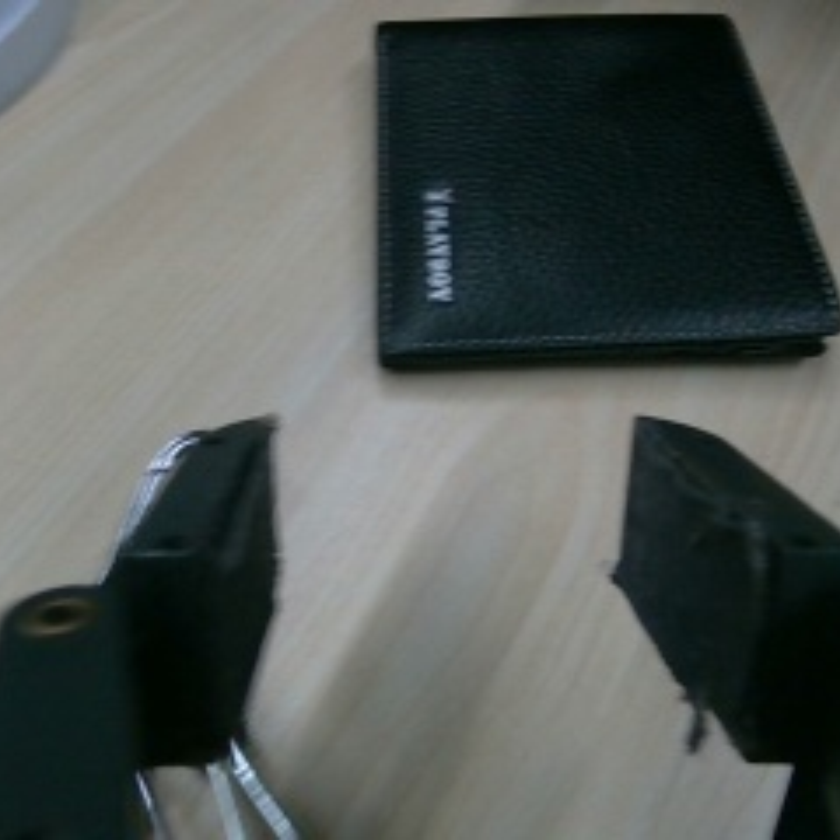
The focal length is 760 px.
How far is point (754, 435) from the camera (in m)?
0.16
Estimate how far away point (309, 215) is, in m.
0.20
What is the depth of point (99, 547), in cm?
14.7
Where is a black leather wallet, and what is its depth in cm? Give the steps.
Location: (596, 232)
Endpoints: (378, 195), (791, 182)
Size in pixels = √((791 − 378)² + (195 − 182)²) = 413 px
Physical size ≈ 10.0 cm
Distance = focal length × physical size / size in pixels = 760 × 10.0 / 413 = 18.4 cm
